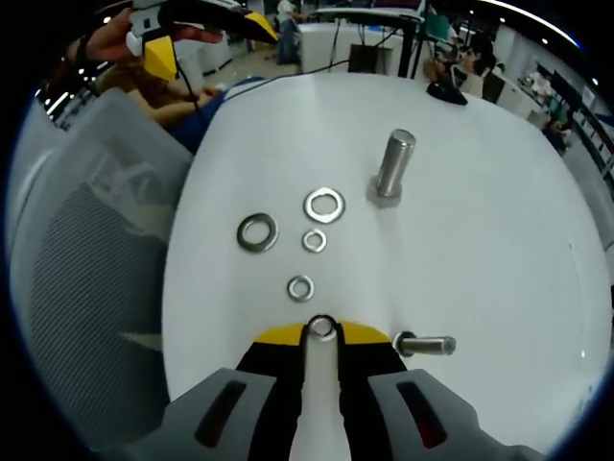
Estimate the distance from the camera to the point at (345, 127). Say it as you would aloud.
Answer:
Two hundred thirty millimetres
hey which is further back, the point at (279, 73) or the point at (270, 63)
Answer:
The point at (270, 63)
Is the point at (256, 201) or the point at (418, 121) the nearer one?
Answer:
The point at (256, 201)
If you measured from the camera, would the point at (307, 80) or the point at (354, 307) be closer?
Answer:
The point at (354, 307)
